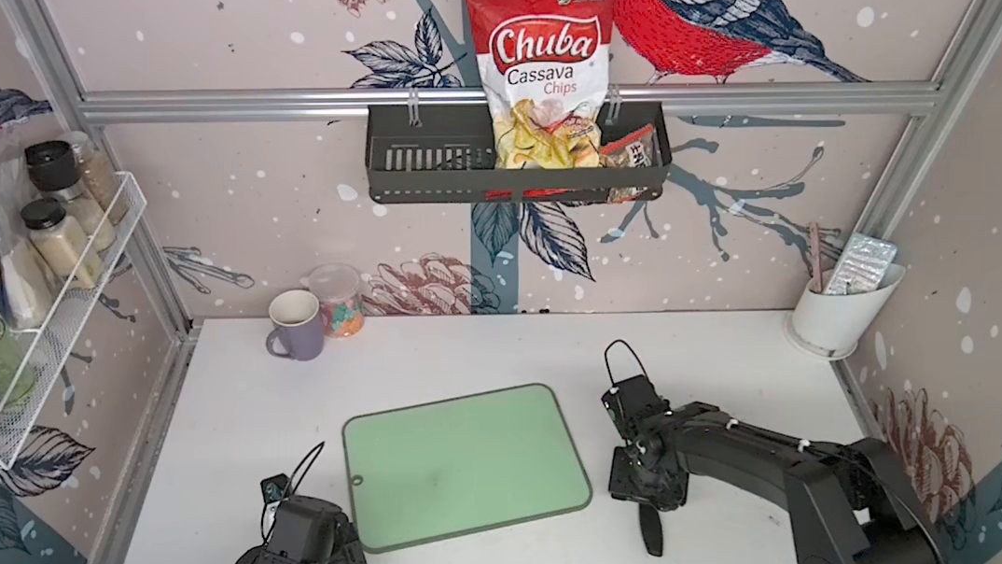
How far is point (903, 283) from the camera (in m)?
1.048
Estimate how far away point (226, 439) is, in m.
1.081
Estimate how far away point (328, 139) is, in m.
1.021
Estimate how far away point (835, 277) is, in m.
1.105
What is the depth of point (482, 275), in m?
1.228
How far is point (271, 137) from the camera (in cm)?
102.0
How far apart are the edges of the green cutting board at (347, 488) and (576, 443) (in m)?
0.356
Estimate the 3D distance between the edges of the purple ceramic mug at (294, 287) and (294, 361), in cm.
12.5
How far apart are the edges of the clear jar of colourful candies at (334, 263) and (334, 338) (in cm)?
13.0
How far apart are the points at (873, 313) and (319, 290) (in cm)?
90.7
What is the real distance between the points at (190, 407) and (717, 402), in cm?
87.0
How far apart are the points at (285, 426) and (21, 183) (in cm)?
49.1
